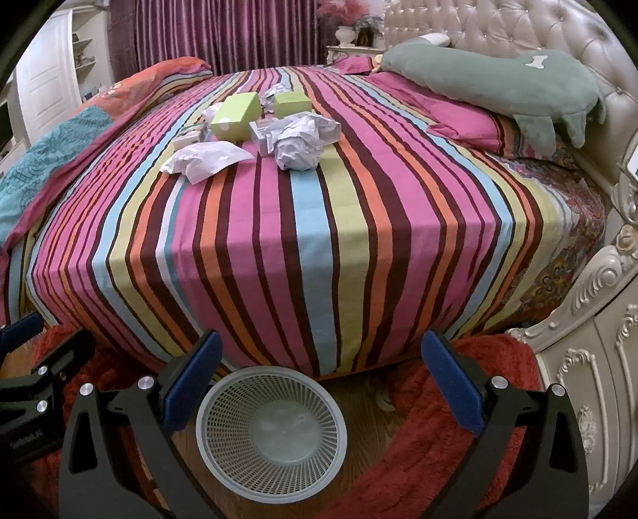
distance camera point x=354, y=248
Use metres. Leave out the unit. 0.236
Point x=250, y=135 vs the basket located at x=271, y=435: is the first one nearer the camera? yes
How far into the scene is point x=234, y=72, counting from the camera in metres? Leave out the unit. 1.956
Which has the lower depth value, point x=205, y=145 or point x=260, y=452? point x=205, y=145
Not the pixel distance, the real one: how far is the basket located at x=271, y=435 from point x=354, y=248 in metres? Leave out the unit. 0.520
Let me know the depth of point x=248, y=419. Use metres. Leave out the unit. 0.467
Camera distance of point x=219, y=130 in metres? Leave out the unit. 0.321
